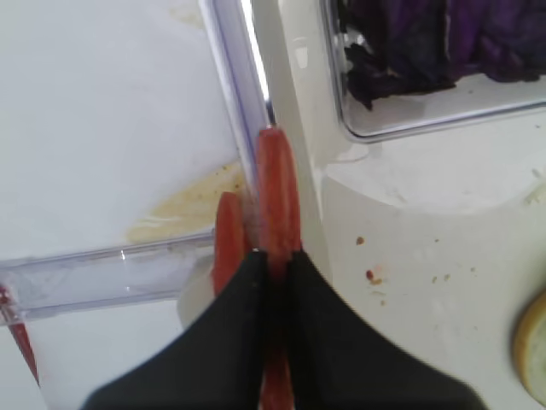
From the viewpoint of this photo, the spot at (x=29, y=102) is 20 centimetres away.
From the viewpoint of this photo, the spot at (x=492, y=127) is 18 centimetres away.
From the viewpoint of this photo, the spot at (x=264, y=272) is 10 centimetres away.
From the viewpoint of this photo, the spot at (x=502, y=348) is 22 centimetres away.
From the viewpoint of this photo, the spot at (x=128, y=73) is 19 centimetres away.
From the viewpoint of this photo, the spot at (x=51, y=196) is 22 centimetres away.
The camera sees the spot at (x=111, y=160) at a depth of 21 centimetres.
